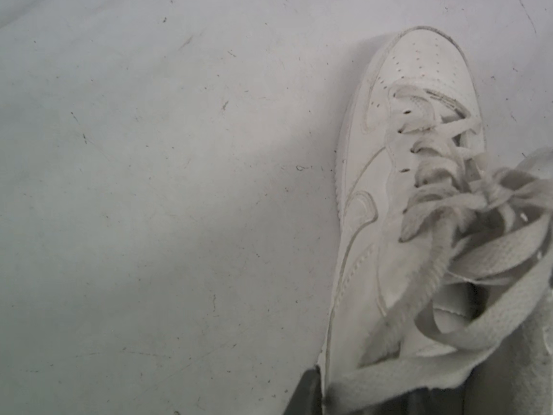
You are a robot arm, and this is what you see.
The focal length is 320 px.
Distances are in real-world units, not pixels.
From the spot at column 311, row 24 to the spot at column 33, row 304 it is twenty-two centimetres.
The spot at column 82, row 249 sits nineteen centimetres from the camera.
Ranking the spot at column 17, row 167 and the spot at column 311, row 24 by depth, the farther comes out as the spot at column 311, row 24.
In this photo, of the spot at column 467, row 129 and the spot at column 33, row 304, the one closer to the camera is the spot at column 467, row 129.
The Euclidean distance from the spot at column 17, row 167 to the spot at column 467, row 129 measures twenty-three centimetres.
